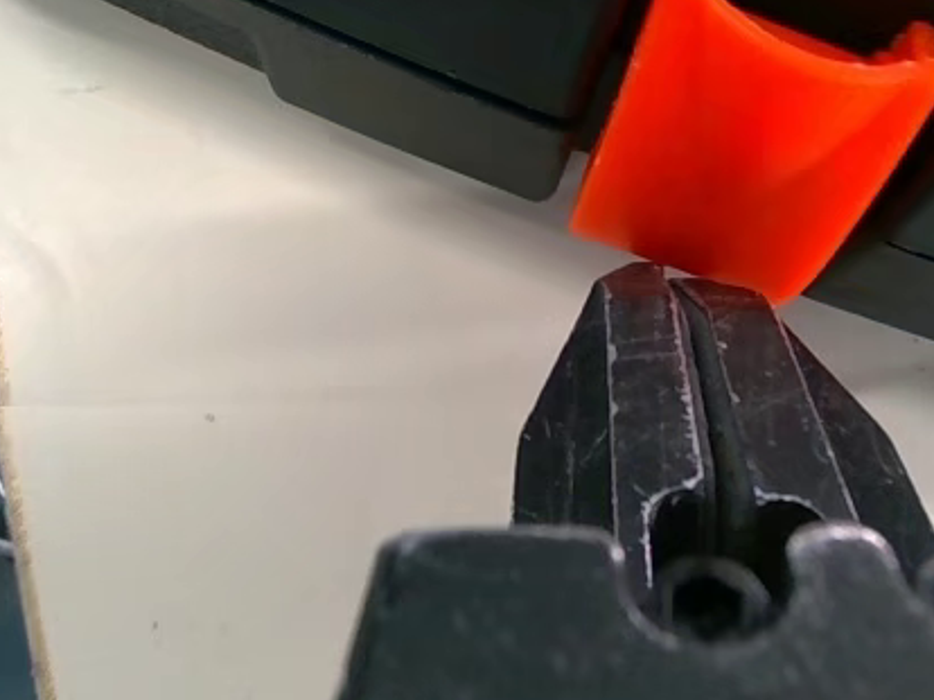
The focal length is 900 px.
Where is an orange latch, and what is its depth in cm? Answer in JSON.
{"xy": [756, 136], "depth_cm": 7.8}
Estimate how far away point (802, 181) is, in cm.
8.4
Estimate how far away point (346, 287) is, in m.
0.117
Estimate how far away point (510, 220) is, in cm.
12.5
